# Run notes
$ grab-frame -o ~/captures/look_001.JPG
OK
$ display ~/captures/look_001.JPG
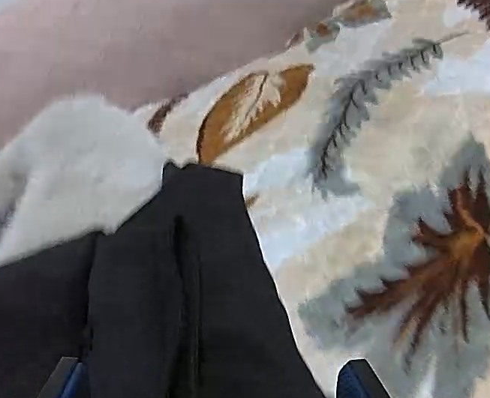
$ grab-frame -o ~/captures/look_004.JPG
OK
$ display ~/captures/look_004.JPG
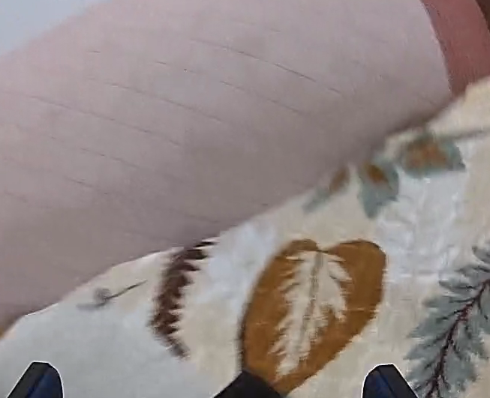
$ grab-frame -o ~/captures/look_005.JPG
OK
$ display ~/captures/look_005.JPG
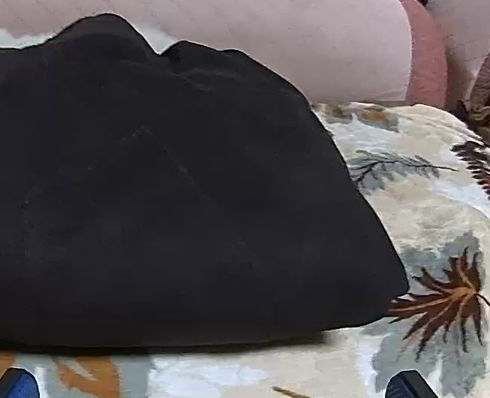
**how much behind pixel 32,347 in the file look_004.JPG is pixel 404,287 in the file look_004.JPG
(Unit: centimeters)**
5.4

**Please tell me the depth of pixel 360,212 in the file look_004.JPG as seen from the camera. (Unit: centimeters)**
40.7

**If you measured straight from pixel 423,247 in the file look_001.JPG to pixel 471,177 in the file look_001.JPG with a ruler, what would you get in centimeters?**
5.7

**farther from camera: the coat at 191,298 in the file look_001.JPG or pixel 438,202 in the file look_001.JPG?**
pixel 438,202 in the file look_001.JPG

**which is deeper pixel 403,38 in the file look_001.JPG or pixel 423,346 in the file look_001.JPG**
pixel 403,38 in the file look_001.JPG

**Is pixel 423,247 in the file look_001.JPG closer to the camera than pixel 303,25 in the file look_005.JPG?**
yes

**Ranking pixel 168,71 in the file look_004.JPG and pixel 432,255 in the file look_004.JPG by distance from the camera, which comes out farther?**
pixel 168,71 in the file look_004.JPG

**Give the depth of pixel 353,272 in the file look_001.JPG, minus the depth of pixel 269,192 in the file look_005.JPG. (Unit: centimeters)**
3.7

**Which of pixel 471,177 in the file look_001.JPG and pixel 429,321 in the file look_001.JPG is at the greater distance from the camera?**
pixel 471,177 in the file look_001.JPG

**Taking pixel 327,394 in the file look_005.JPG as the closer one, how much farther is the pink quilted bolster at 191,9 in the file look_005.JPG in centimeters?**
36.1

